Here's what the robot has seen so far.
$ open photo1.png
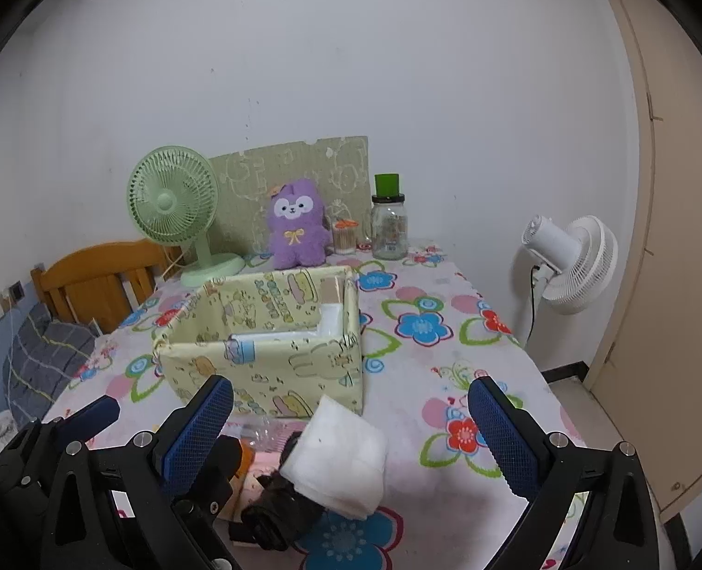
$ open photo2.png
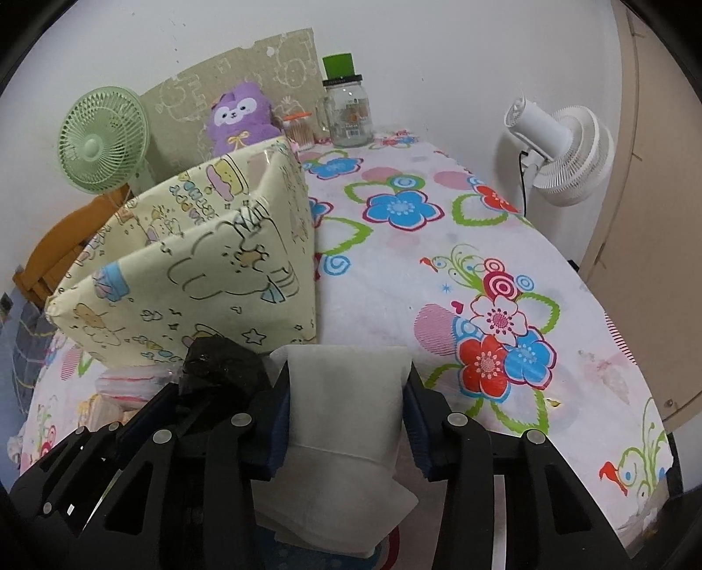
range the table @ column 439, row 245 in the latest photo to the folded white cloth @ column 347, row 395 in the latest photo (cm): 15.7
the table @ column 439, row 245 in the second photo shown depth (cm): 21.1
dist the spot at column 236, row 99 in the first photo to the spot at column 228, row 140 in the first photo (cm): 11.4
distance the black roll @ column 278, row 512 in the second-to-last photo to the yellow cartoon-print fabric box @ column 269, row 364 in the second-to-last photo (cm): 12.0
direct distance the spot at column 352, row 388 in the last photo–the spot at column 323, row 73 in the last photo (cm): 61.2
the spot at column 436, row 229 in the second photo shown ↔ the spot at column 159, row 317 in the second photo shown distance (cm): 22.3
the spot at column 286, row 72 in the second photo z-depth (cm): 40.8
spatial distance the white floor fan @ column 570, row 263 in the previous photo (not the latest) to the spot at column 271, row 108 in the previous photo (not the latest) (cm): 84.0
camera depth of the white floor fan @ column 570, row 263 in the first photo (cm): 56.5
